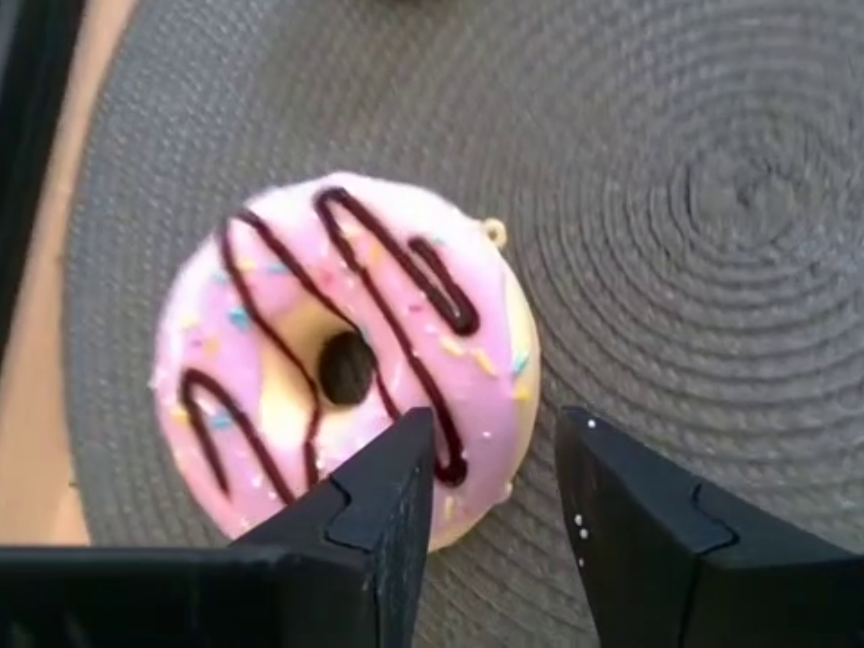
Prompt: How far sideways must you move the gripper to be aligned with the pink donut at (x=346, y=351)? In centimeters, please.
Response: Looks like 3.3 cm left.

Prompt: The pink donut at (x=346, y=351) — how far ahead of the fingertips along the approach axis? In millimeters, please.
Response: Approx. 25 mm.

